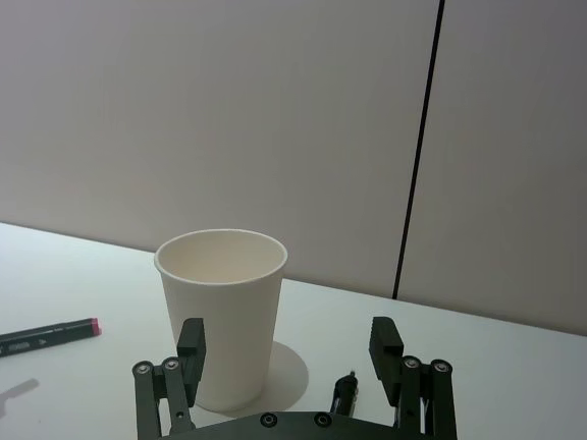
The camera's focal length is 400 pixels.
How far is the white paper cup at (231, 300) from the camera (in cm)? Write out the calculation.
Actual size ≈ 12.8 cm
Edge pixels: (213, 229), (256, 395)
Size in the image = √((256 − 213)² + (395 − 229)²) = 171 px
Distance = focal length × actual size / size in the image = 400 × 12.8 / 171 = 29.9 cm
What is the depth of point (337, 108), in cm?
38.6
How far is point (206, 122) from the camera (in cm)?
44.0
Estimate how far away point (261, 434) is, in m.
0.111
